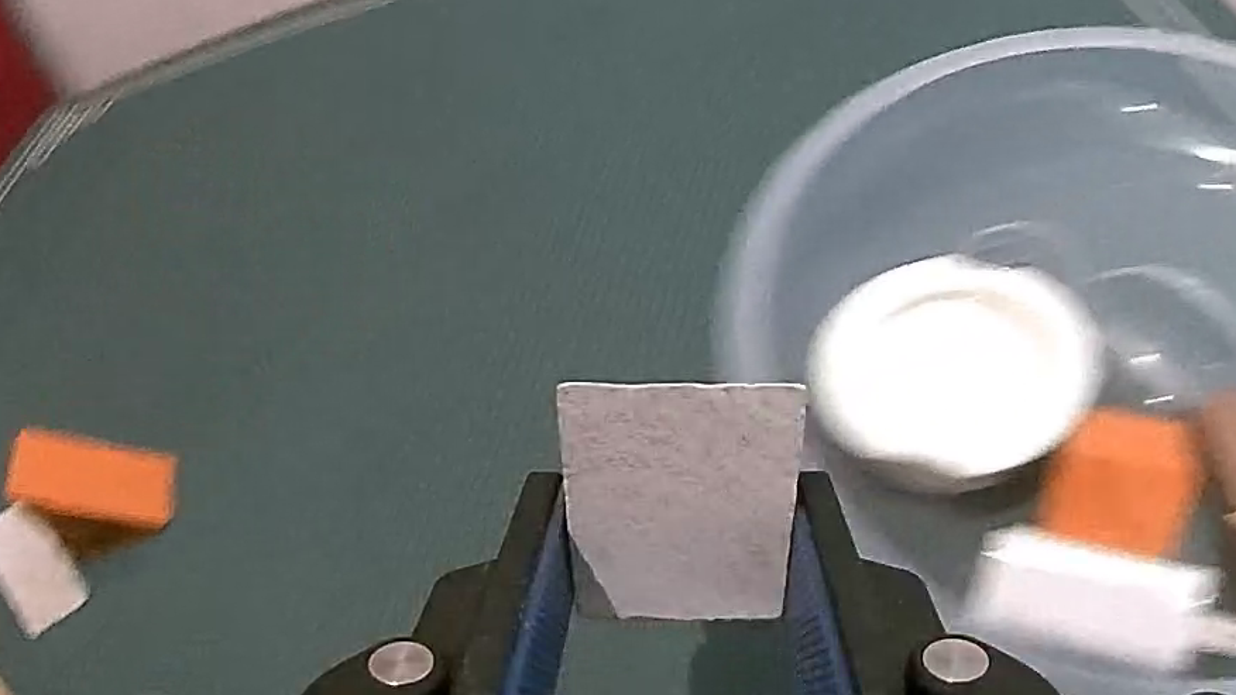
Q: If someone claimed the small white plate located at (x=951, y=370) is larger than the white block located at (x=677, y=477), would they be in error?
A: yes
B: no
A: B
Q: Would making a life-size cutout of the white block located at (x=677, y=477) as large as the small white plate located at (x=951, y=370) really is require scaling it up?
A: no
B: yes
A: B
